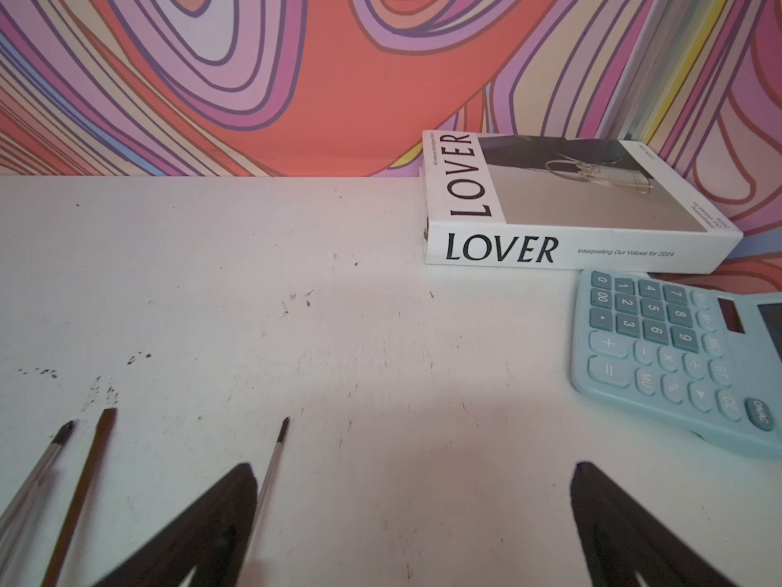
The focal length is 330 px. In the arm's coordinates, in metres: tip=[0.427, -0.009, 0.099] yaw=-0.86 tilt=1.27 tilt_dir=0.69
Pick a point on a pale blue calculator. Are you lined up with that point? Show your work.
Pale blue calculator: at (744, 368)
Spot straight below the gripper: (407, 549)
Gap right in the picture ≈ 0.210 m
Gap up in the picture ≈ 0.089 m
Picture right, in the arm's axes = (cos(yaw), sin(yaw)) = (cos(-0.86), sin(-0.86)) = (0.652, -0.758)
Picture up, in the arm's axes = (-sin(yaw), cos(yaw)) = (0.758, 0.652)
Move = gap right × picture right + gap up × picture up = 0.210 × (0.652, -0.758) + 0.089 × (0.758, 0.652) = (0.204, -0.101) m
Goal = tip + move = (0.427, -0.009) + (0.204, -0.101) = (0.631, -0.110) m
Distance to move = √(0.204² + (-0.101)²) = 0.228 m
Lined up (within 0.02 m)? 0.228 ≥ 0.02, so no
